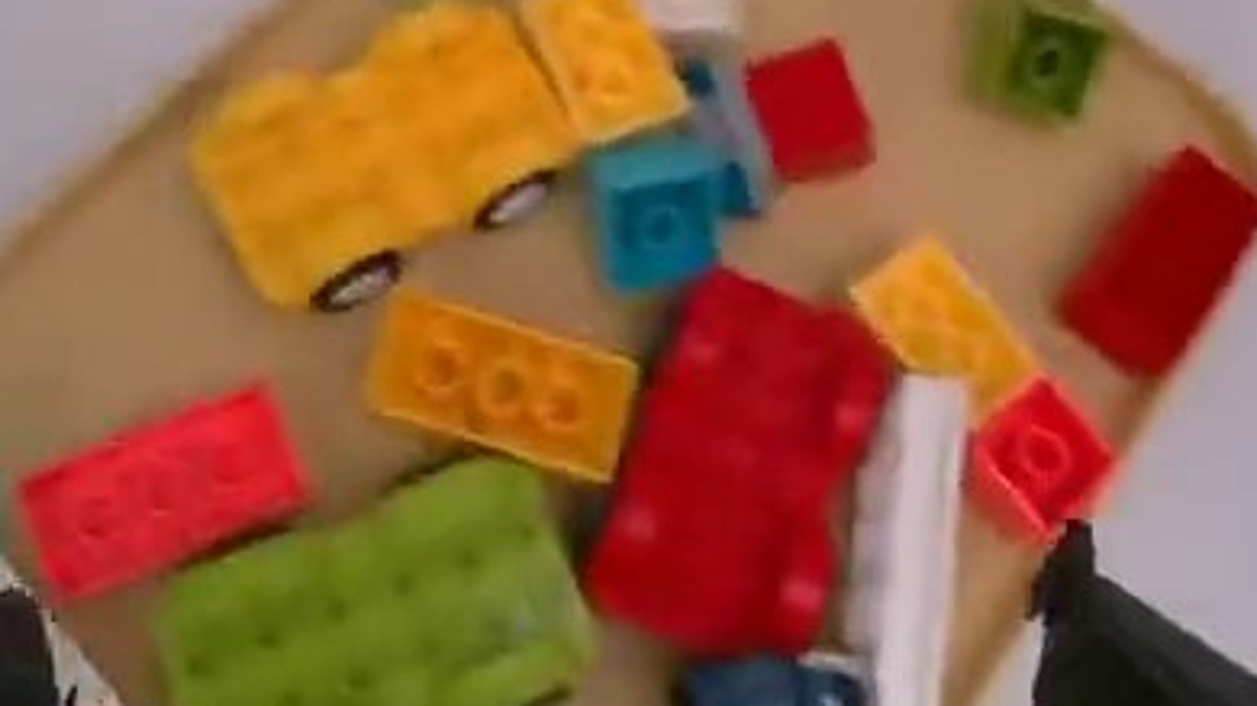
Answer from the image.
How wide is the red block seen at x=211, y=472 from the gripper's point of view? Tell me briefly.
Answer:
About 3 cm, judging by the image.
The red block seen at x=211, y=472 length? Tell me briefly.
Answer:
Around 6 cm long.
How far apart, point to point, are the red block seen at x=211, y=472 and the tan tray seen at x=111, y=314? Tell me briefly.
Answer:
Around 5 cm.
